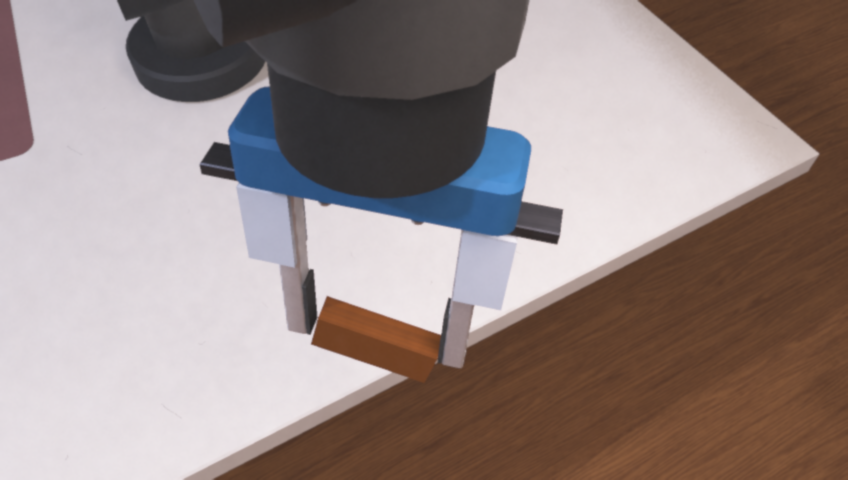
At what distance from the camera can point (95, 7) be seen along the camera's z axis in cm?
82.7

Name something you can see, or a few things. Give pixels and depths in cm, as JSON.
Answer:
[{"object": "block", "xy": [376, 339], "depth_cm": 32.1}]

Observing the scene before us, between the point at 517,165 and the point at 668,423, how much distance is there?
1073 millimetres

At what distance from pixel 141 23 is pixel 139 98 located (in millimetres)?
84

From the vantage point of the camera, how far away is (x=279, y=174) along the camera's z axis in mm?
244

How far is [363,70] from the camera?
0.578ft

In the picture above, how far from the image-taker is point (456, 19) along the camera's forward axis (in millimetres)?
171

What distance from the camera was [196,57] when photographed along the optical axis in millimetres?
723

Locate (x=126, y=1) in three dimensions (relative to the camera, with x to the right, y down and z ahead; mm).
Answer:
(-264, -212, 634)

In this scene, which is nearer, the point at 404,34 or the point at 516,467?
the point at 404,34

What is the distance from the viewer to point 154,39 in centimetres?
71.9

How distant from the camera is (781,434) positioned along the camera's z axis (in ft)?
3.851

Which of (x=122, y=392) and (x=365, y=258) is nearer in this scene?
(x=122, y=392)

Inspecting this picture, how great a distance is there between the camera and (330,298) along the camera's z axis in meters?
0.327

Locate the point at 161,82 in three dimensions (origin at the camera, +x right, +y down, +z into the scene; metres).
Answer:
(-0.262, -0.157, 0.713)

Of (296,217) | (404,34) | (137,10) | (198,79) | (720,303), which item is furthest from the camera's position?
(720,303)

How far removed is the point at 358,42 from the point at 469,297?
0.137 m

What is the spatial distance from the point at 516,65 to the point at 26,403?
55.5 centimetres
